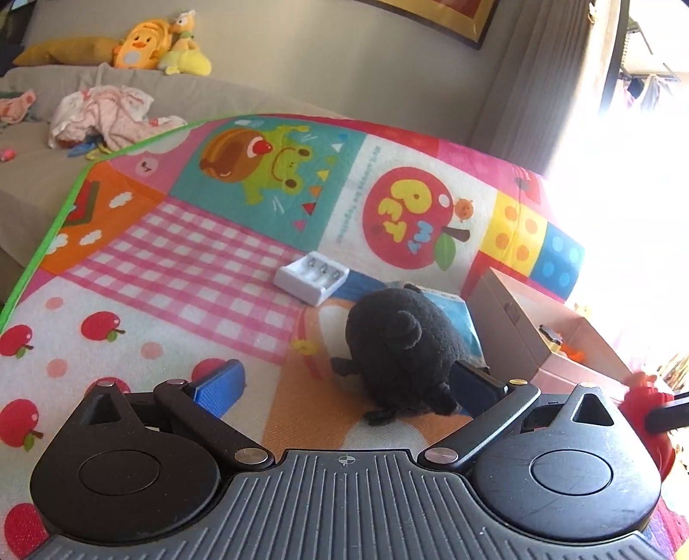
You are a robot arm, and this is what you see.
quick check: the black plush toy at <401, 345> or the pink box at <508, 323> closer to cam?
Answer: Of the black plush toy at <401, 345> and the pink box at <508, 323>, the lower depth value goes to the black plush toy.
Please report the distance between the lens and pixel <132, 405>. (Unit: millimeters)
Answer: From the viewpoint of this photo, pixel <132, 405> is 79 mm away.
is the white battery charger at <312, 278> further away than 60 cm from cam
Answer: No.
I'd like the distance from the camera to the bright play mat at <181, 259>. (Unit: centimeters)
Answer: The camera is separated from the bright play mat at <181, 259> by 27.1 cm.
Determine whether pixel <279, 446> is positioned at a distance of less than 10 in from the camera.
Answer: Yes.
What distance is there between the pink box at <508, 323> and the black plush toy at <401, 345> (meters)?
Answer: The black plush toy at <401, 345> lies at a distance from the pink box at <508, 323> of about 0.172 m.
